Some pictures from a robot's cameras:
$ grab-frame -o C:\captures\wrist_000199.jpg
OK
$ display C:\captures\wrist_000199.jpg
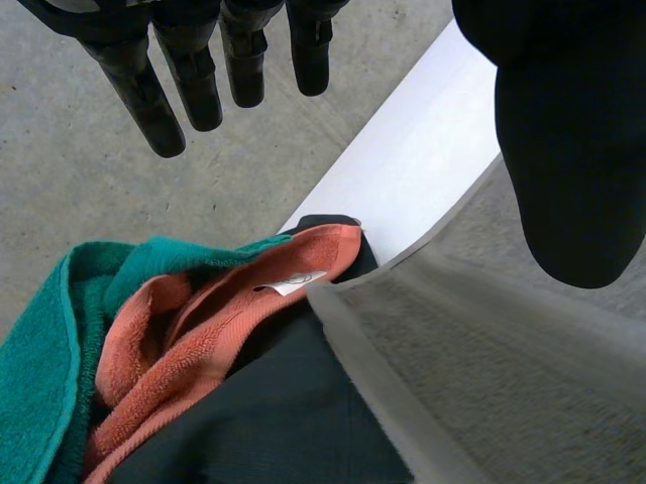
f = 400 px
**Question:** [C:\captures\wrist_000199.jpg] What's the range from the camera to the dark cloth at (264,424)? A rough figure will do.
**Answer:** 183 mm

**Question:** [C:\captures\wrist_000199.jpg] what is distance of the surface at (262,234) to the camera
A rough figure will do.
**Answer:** 623 mm

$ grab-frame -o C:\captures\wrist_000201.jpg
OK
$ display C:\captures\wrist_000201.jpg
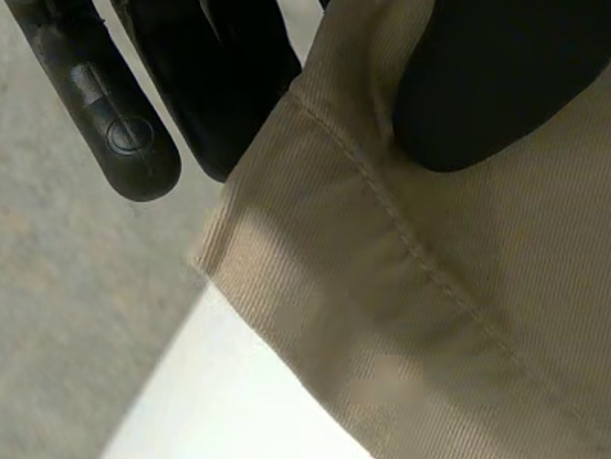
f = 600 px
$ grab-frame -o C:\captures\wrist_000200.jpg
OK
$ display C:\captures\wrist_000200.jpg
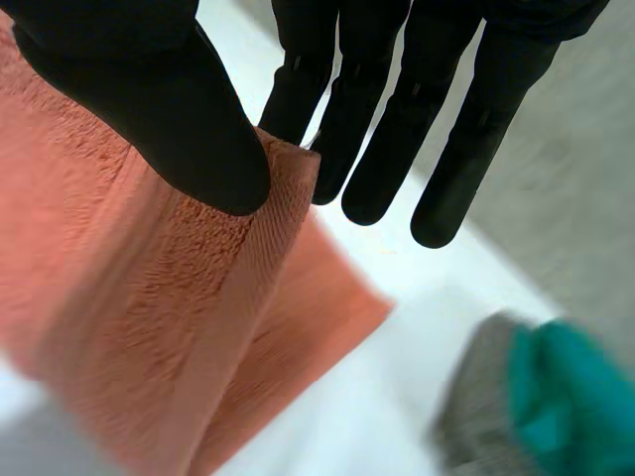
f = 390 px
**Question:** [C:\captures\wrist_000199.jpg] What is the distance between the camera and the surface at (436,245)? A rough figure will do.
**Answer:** 291 mm

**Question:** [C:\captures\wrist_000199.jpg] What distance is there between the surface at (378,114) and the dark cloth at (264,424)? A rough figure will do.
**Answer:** 544 mm

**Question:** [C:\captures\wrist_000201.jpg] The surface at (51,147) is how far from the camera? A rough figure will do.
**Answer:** 554 mm

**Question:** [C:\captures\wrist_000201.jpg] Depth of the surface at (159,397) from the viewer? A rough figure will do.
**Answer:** 586 mm

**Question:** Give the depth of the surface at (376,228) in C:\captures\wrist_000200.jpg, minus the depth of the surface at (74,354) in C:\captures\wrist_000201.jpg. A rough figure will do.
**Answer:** -167 mm

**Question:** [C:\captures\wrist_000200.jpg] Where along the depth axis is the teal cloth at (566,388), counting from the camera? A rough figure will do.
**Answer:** 255 mm

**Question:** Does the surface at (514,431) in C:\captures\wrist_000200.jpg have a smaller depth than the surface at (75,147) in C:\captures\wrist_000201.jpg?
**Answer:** yes

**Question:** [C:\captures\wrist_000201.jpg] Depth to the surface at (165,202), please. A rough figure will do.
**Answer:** 601 mm

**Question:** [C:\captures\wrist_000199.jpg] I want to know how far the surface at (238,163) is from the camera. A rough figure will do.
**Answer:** 589 mm

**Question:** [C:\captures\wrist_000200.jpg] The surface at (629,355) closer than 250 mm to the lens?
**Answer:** no

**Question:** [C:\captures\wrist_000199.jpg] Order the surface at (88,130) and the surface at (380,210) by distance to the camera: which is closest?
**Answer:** the surface at (380,210)

